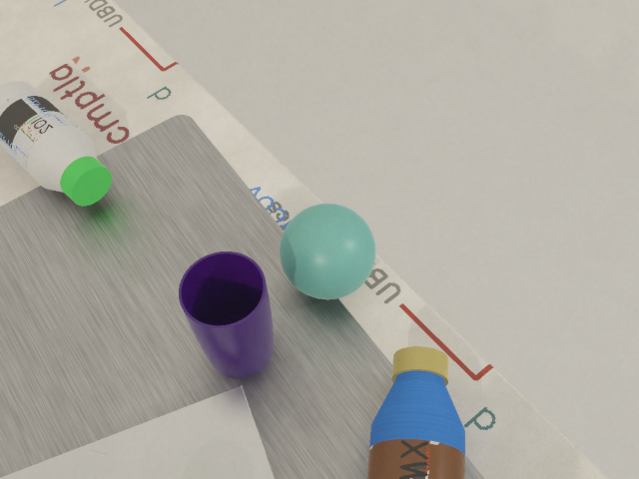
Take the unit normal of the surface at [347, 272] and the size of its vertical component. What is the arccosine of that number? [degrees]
About 64 deg

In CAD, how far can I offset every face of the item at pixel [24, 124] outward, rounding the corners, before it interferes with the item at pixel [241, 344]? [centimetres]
About 12.2cm

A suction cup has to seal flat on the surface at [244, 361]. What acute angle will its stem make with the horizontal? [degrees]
About 3 deg

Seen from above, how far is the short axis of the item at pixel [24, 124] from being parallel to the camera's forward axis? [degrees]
About 45 deg

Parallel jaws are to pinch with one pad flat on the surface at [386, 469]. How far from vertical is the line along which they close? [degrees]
About 38 deg

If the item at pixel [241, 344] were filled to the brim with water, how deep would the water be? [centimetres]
About 6.5cm

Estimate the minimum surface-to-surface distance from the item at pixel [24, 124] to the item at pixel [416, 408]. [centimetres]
About 22.1cm

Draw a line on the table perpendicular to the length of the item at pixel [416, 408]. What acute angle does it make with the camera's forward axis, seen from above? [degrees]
About 84 deg

